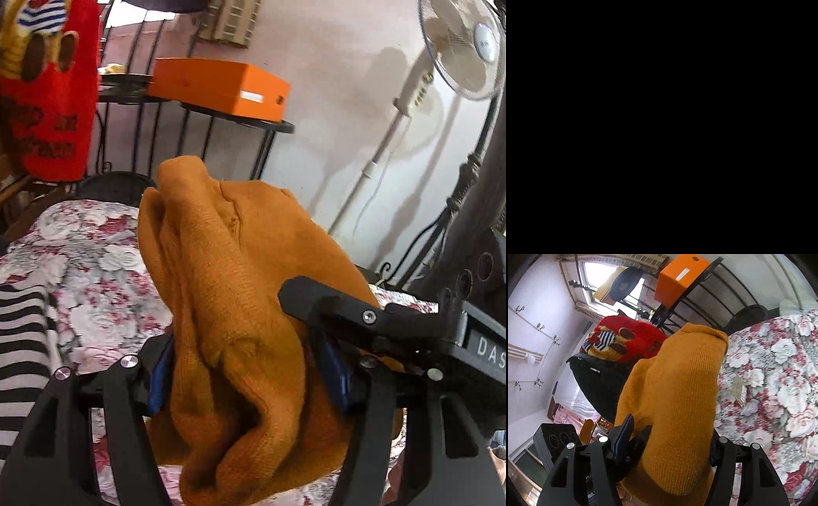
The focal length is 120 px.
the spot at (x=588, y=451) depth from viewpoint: 0.2 ft
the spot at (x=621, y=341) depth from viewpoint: 2.0 ft
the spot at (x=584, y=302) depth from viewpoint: 4.8 ft
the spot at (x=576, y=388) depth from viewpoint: 6.3 ft
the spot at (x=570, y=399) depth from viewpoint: 6.1 ft
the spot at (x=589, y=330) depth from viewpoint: 6.8 ft
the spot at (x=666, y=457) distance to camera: 0.2 ft
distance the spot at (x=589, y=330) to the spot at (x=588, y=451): 9.4 ft
